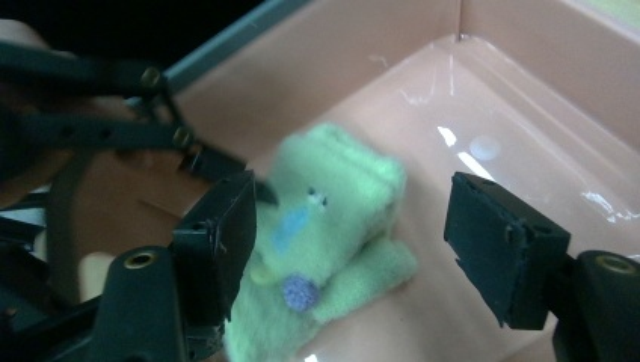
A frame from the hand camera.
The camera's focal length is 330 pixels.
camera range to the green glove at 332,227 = 14.2 cm
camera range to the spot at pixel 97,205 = 17.6 cm
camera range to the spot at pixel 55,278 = 14.1 cm
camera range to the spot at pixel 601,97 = 16.0 cm
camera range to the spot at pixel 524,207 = 8.0 cm
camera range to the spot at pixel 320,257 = 14.2 cm
